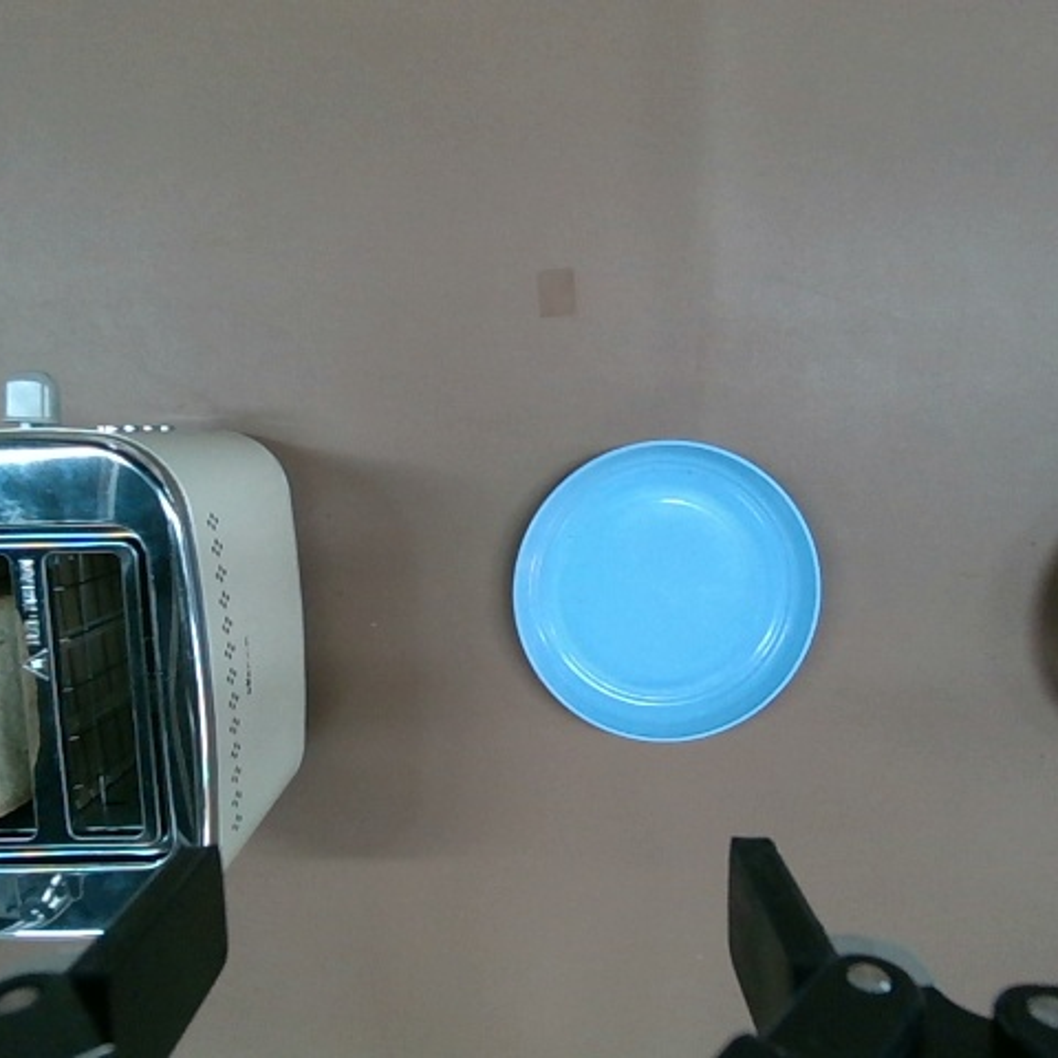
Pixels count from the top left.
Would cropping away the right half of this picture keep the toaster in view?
yes
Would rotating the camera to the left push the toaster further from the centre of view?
no
